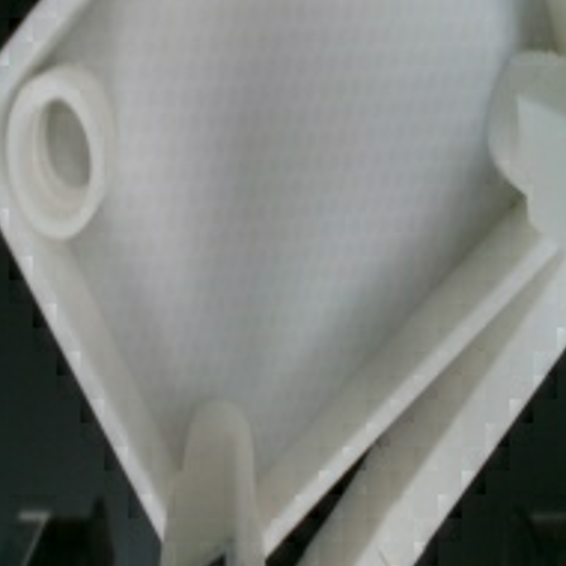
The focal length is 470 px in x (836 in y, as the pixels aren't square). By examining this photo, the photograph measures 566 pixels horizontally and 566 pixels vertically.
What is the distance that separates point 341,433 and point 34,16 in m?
0.15

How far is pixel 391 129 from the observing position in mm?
207

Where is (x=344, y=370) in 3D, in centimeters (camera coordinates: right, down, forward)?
(2.9, 2.4, 22.5)

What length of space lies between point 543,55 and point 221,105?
133mm

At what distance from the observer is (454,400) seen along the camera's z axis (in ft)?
0.70

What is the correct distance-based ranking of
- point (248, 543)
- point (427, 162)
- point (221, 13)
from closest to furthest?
point (248, 543)
point (221, 13)
point (427, 162)

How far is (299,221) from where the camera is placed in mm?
211

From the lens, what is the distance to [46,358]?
0.21 metres

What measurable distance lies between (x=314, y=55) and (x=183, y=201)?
0.07 metres

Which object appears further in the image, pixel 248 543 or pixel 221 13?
pixel 221 13

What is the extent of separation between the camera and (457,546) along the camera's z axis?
255mm

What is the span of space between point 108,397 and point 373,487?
125 millimetres

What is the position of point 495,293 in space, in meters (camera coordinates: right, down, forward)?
(0.090, 0.003, 0.200)

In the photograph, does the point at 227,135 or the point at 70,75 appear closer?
the point at 70,75

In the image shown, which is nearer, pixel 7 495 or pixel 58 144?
pixel 58 144

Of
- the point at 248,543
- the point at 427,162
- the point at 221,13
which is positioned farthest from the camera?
the point at 427,162

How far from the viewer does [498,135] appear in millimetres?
205

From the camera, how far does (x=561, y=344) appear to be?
20.8cm

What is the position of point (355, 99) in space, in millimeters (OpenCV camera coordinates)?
(31, -44, 203)

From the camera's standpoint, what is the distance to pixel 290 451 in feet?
0.74

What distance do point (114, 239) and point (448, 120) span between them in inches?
5.85

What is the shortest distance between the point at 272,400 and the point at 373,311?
2.12 inches

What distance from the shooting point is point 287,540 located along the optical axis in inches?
9.62
